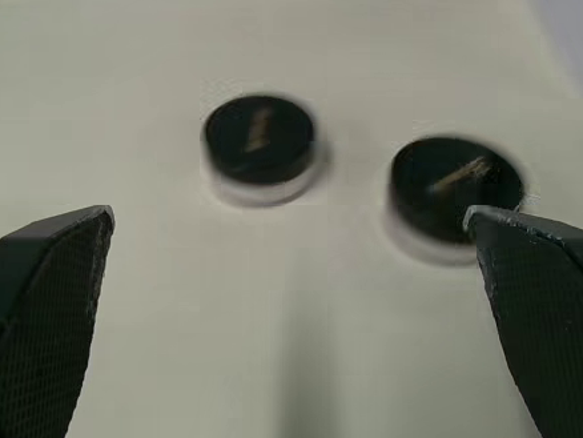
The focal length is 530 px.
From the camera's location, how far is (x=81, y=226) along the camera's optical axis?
84mm

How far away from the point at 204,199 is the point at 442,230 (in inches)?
4.31

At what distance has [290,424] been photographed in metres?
0.181

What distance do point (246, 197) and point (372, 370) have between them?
0.093m

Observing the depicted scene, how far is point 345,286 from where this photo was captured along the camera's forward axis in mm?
217

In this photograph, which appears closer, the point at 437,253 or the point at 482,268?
the point at 482,268

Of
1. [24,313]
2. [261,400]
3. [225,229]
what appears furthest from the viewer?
[225,229]

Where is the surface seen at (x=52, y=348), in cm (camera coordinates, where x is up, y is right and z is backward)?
(-1.7, -3.2, -6.9)

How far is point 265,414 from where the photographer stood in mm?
183

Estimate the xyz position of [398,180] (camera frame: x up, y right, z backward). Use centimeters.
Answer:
(1.6, 4.3, -22.1)

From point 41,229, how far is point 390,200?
0.164 m

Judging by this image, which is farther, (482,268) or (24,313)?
(482,268)

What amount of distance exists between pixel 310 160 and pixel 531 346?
0.549 ft

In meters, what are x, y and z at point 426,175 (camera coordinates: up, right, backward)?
(0.019, 0.055, -0.224)

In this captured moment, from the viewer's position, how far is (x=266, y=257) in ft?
0.748

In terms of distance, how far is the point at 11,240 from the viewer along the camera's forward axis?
72 mm

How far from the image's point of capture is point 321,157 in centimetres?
26.8

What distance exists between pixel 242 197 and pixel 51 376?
0.175 meters

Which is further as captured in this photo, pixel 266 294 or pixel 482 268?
pixel 266 294

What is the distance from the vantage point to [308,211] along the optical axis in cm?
24.5

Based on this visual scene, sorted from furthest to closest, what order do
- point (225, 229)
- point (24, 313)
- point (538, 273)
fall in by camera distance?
point (225, 229), point (538, 273), point (24, 313)

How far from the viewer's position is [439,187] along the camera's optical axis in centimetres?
21.9

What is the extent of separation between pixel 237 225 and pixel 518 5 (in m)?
0.261
